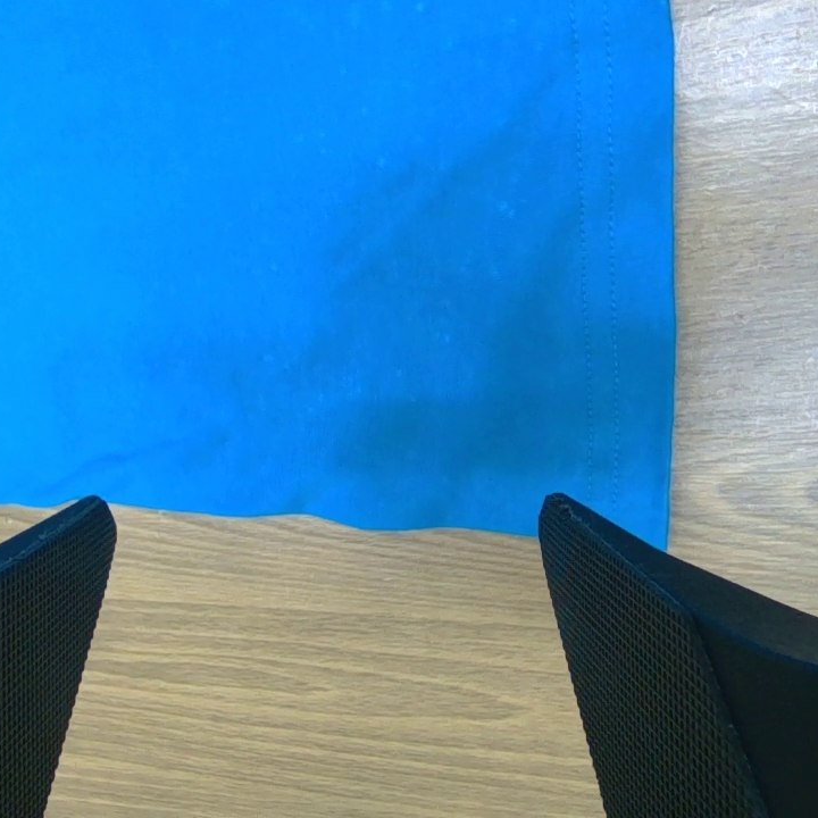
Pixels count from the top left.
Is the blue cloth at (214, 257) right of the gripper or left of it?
I'd say left.

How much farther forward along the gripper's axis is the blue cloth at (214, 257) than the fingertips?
9cm ahead.

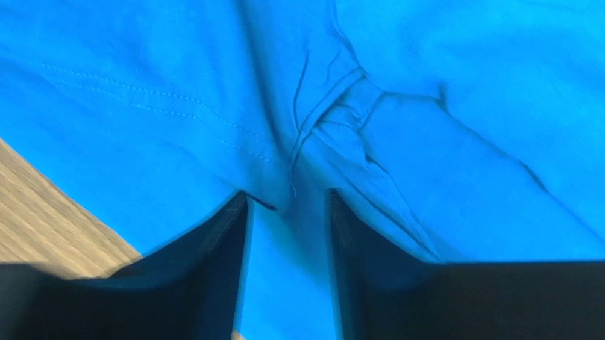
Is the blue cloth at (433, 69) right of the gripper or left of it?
I'd say right.

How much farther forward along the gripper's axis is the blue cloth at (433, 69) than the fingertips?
3cm ahead.

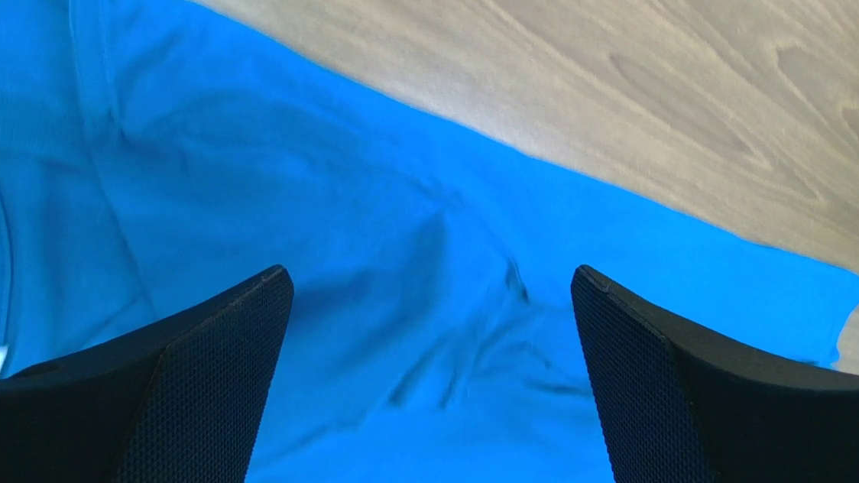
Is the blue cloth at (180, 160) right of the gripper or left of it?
I'd say left.

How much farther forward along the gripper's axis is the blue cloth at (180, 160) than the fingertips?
6cm ahead.

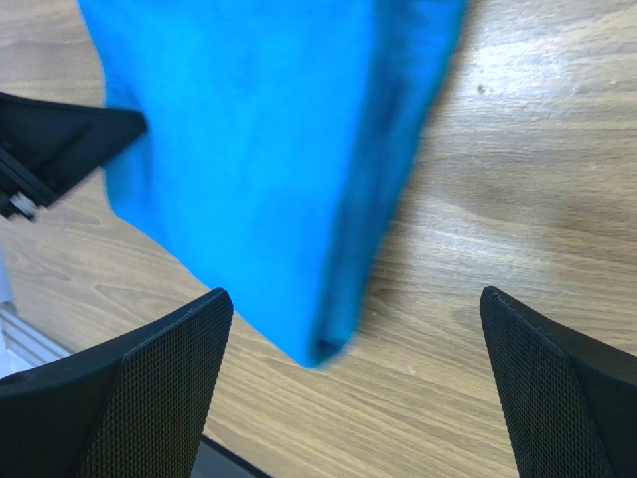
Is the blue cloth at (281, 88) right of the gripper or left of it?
I'd say left.

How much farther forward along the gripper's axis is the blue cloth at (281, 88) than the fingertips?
12cm ahead.

